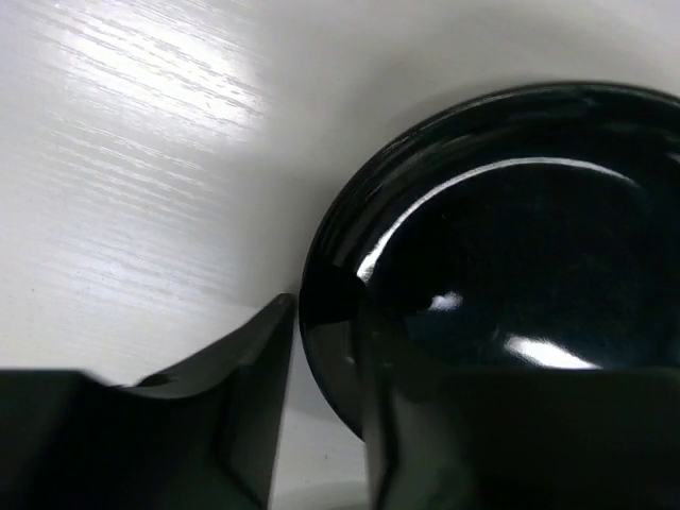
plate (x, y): <511, 266>
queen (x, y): queen not visible
